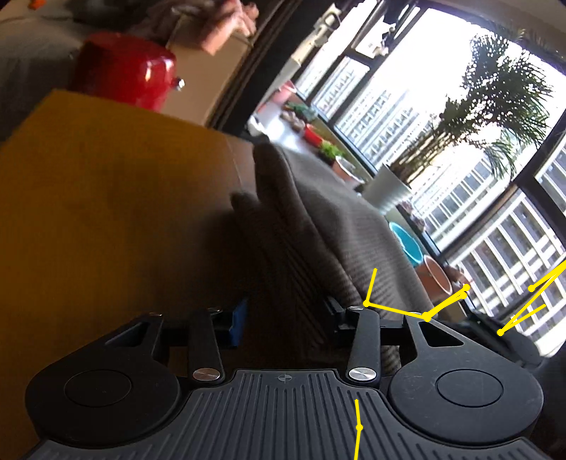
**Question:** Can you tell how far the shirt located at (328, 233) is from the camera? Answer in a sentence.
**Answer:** The shirt located at (328, 233) appears at a camera distance of 15.3 centimeters.

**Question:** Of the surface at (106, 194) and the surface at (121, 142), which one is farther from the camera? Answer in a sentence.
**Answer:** Ranking the surface at (121, 142) and the surface at (106, 194) by depth, the farther comes out as the surface at (121, 142).

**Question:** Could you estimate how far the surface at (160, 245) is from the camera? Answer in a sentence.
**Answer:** From the viewpoint of this photo, the surface at (160, 245) is 18.1 centimeters away.

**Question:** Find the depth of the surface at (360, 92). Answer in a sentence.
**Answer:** The surface at (360, 92) sits 265.6 centimeters from the camera.

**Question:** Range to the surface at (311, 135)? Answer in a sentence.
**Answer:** Along the camera's viewing axis, the surface at (311, 135) is 261.9 centimeters out.

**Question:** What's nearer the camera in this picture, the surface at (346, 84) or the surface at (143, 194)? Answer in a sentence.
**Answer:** Between the surface at (346, 84) and the surface at (143, 194), the one closer to the camera is the surface at (143, 194).

